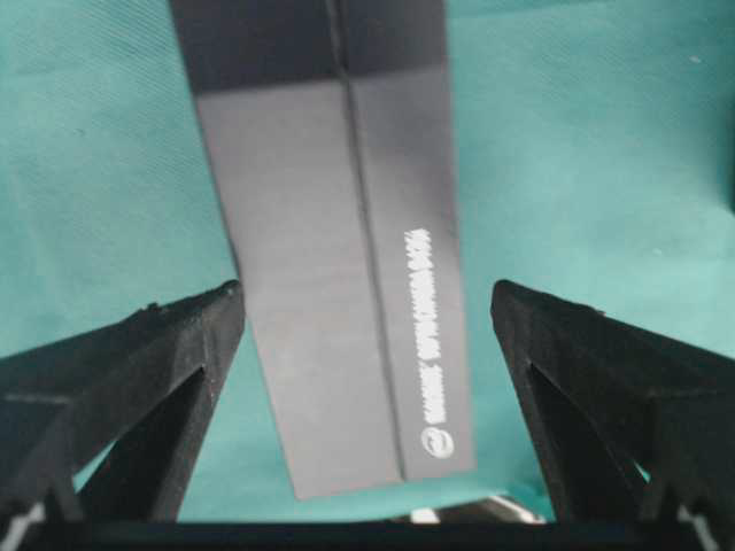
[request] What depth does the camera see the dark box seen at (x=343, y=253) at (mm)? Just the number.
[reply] 159
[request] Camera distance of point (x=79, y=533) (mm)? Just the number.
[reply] 90
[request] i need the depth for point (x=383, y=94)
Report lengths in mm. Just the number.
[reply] 141
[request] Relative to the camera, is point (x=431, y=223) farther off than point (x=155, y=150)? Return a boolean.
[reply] False
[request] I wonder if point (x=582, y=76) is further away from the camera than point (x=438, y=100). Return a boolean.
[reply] True
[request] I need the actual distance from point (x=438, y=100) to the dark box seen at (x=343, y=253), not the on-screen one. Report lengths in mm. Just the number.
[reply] 38
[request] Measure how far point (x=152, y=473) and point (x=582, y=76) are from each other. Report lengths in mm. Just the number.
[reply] 187
